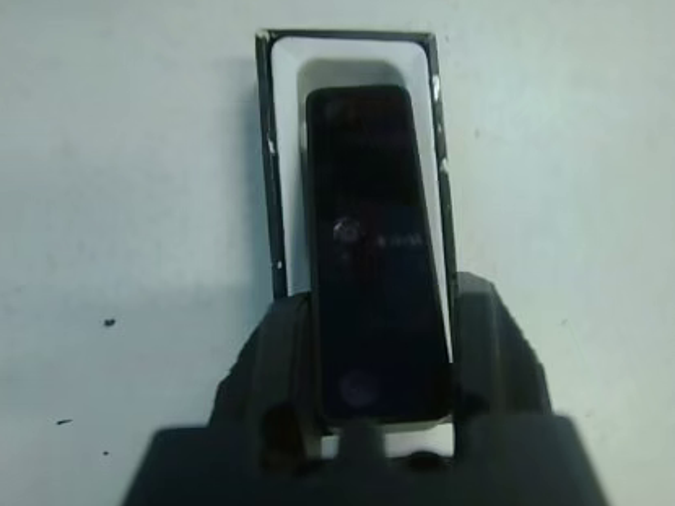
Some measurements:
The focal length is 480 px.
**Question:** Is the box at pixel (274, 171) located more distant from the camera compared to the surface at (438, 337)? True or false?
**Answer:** True

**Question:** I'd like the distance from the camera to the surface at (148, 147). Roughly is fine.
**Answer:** Its depth is about 15 centimeters.

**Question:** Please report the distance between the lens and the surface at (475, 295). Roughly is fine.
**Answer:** The surface at (475, 295) sits about 10 centimeters away.

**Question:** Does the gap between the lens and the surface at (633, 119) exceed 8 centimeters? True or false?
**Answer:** True

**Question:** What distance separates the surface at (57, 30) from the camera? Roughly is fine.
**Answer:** I'd say 16 centimeters.

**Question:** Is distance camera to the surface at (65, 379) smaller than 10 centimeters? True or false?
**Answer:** False

